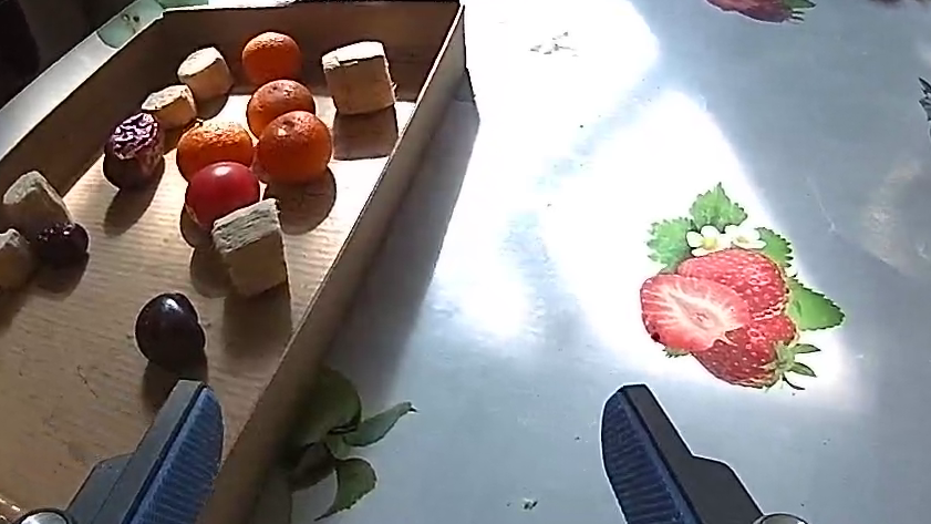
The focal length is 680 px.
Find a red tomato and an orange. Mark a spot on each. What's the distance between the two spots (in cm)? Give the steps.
Red tomato: pixel (219, 191), depth: about 26.7 cm
Orange: pixel (293, 151), depth: about 28.6 cm
Offset across the image: about 3.3 cm
Depth offset = 28.6 - 26.7 = 1.9 cm
Distance = sqrt(offset across the image^2 + depth offset^2) = sqrt(3.3^2 + 1.9^2) = 3.8 cm
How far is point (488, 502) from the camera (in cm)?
18.1
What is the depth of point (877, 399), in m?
0.175
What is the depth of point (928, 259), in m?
0.208
